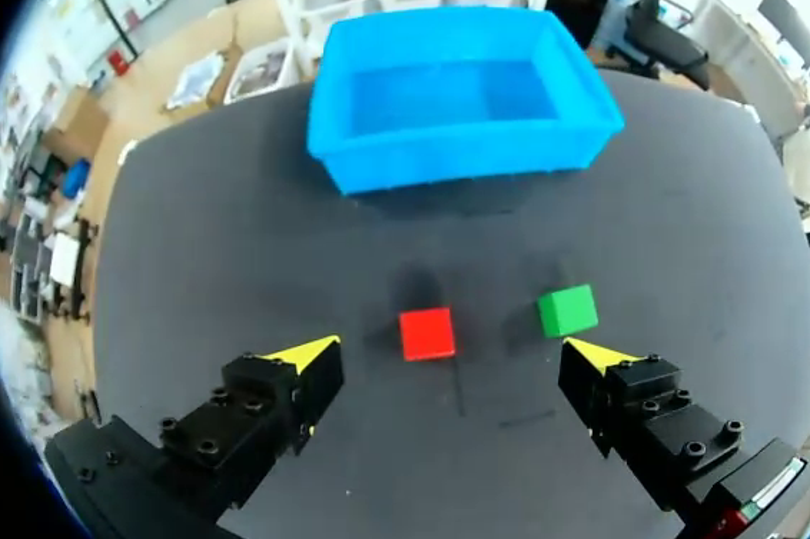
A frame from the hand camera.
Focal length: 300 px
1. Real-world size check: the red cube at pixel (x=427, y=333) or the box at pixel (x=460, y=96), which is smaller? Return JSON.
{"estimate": "red cube"}
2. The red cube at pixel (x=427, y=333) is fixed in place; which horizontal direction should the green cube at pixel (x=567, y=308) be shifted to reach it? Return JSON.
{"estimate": "left"}
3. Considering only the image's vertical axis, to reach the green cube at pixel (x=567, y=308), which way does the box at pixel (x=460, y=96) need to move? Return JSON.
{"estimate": "down"}
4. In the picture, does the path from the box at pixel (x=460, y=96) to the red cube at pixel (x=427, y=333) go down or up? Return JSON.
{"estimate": "down"}
